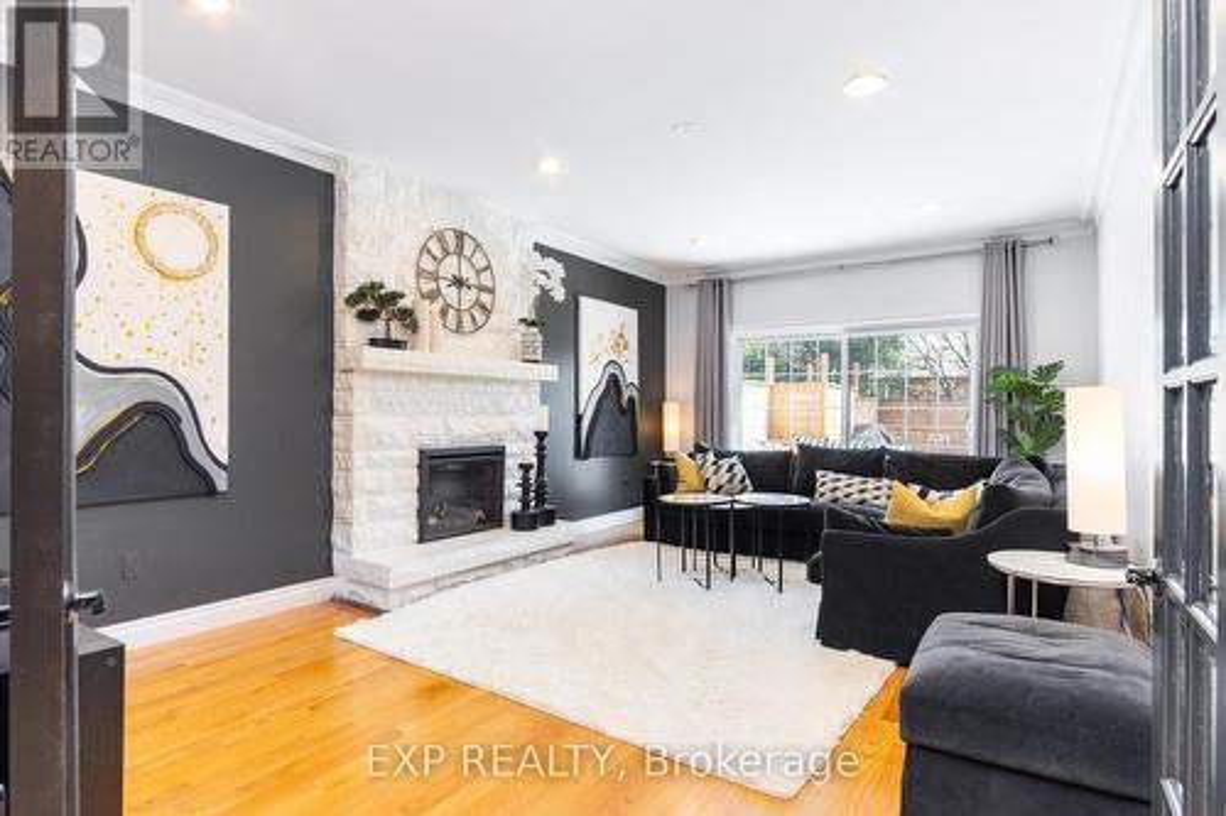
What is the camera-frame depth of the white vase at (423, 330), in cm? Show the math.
Opposite edges: (425, 302), (422, 351)
Real span parallel to the image plane ≈ 32.5 cm
Apparent span = sqrt((425 - 422)^2 + (351 - 302)^2) = 49 px
Focal length ≈ 670 px
Distance = focal length * real span / apparent span = 670 * 32.5 / 49 = 444.4 cm
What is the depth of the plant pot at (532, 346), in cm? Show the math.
Opposite edges: (531, 326), (531, 362)
Real span parallel to the image plane ≈ 28.0 cm
Apparent span = 362 - 326 = 36 px
Distance = focal length * real span / apparent span = 670 * 28.0 / 36 = 521.1 cm
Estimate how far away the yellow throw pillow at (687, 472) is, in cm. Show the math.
Opposite edges: (683, 452), (683, 493)
Real span parallel to the image plane ≈ 31.8 cm
Apparent span = 493 - 452 = 41 px
Distance = focal length * real span / apparent span = 670 * 31.8 / 41 = 519.7 cm
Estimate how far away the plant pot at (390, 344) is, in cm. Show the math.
Opposite edges: (367, 341), (407, 345)
Real span parallel to the image plane ≈ 24.0 cm
Apparent span = sqrt((407 - 367)^2 + (345 - 341)^2) = 40 px
Distance = focal length * real span / apparent span = 670 * 24.0 / 40 = 402.0 cm
